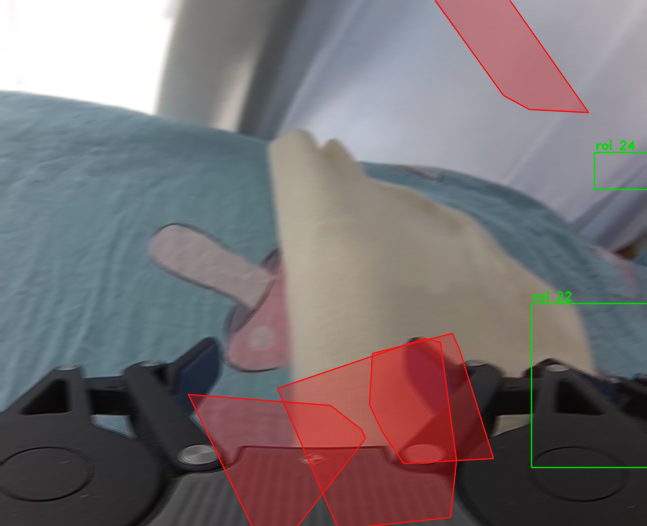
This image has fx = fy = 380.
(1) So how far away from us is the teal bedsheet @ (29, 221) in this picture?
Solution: Its depth is about 19.1 centimetres.
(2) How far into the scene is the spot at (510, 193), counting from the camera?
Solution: The depth is 46.5 centimetres.
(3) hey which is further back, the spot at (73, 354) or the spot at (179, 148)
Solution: The spot at (179, 148) is more distant.
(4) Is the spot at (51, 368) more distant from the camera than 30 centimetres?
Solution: no
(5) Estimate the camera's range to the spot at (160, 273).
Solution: About 21.0 centimetres.
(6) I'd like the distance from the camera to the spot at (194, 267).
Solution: Close to 22.1 centimetres.
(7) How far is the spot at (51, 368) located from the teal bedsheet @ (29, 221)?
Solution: They're about 10.5 centimetres apart.
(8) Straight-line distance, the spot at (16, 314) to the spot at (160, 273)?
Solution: That's roughly 9.3 centimetres.
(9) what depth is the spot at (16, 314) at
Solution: I'd say 15.7 centimetres.
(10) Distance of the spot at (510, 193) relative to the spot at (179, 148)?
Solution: Best guess: 41.3 centimetres.
